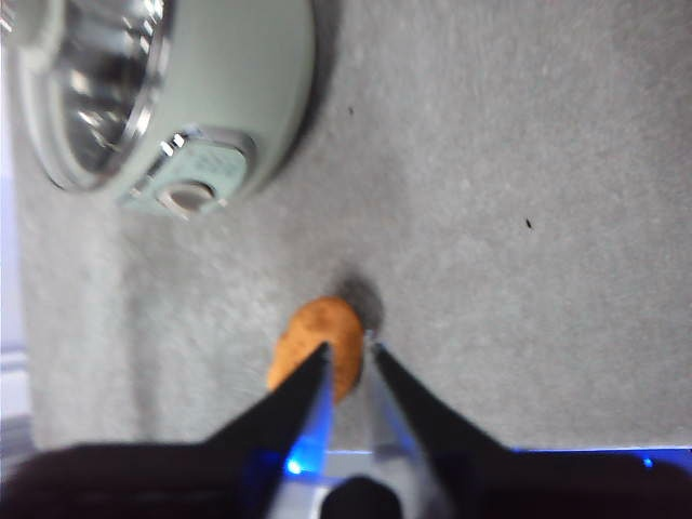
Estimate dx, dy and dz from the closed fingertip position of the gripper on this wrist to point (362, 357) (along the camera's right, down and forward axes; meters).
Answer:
(0.006, 0.047, 0.221)

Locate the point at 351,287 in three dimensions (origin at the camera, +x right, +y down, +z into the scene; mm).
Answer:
(-2, 23, 378)

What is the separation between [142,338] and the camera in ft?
1.94

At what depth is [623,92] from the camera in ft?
0.84

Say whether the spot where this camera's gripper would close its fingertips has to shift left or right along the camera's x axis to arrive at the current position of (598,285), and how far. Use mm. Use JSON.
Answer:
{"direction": "right", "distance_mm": 132}

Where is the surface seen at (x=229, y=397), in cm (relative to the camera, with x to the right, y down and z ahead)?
(-12.2, 13.6, 47.6)

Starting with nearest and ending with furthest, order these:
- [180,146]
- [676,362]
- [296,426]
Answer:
[296,426], [676,362], [180,146]

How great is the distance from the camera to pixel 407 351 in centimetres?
34.5

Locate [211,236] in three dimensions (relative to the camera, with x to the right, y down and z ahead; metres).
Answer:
(-0.146, -0.022, 0.498)

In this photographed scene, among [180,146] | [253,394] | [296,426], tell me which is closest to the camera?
[296,426]

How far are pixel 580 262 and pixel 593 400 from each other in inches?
2.99

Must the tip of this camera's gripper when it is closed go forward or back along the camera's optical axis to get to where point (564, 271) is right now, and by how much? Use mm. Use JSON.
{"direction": "forward", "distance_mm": 142}

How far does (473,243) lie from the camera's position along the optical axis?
12.31 inches

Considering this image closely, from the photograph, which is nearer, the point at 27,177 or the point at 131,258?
the point at 131,258

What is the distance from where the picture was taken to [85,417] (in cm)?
70.1

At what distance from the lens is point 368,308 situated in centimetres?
36.8

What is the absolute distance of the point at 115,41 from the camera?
410 millimetres

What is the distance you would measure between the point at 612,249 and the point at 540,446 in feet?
0.40

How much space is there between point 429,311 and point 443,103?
0.14 metres

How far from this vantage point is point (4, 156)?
3.008ft

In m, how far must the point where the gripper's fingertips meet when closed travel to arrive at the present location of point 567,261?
0.19

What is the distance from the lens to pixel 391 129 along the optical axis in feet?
1.16

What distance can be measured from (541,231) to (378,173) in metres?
0.13

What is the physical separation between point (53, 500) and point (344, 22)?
15.47 inches

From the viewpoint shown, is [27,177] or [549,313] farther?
[27,177]

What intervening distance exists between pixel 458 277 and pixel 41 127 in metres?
0.35

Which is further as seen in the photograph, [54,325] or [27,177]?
[27,177]
